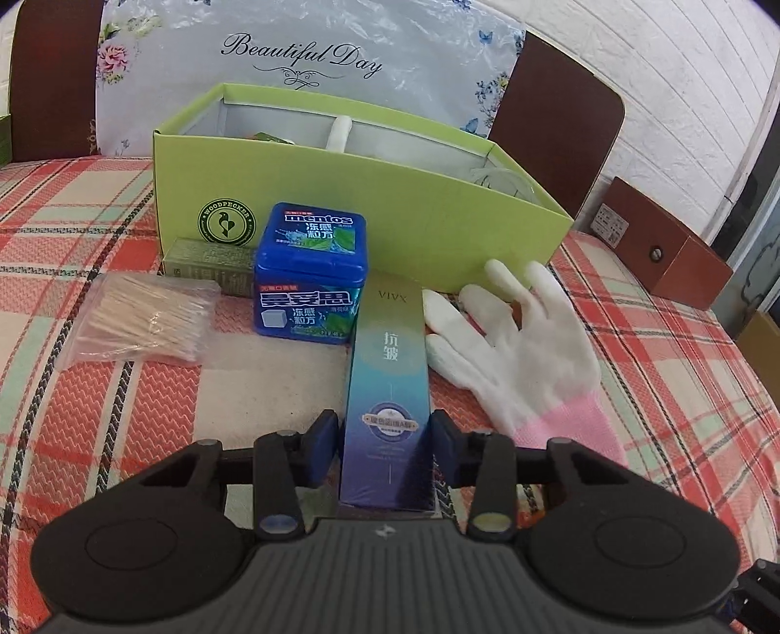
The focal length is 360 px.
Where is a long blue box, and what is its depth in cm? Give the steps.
Location: (388, 390)
Opposite edges: (347, 392), (429, 392)
Size in pixels = 429 − 347 = 82 px
Actual size ≈ 3.8 cm
Depth = focal length × actual size / size in pixels = 360 × 3.8 / 82 = 16.7 cm
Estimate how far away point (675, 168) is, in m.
0.473
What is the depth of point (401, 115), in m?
0.294
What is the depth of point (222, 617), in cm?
3.6
